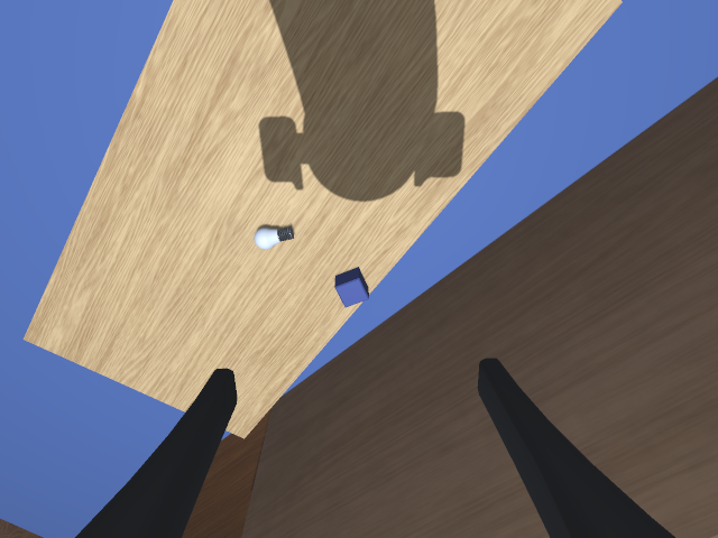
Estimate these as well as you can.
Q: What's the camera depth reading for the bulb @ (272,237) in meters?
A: 0.402
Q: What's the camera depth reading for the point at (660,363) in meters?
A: 0.560
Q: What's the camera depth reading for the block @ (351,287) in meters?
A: 0.420
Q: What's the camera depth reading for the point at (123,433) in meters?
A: 0.554
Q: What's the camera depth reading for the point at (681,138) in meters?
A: 0.842
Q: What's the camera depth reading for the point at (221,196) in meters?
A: 0.402
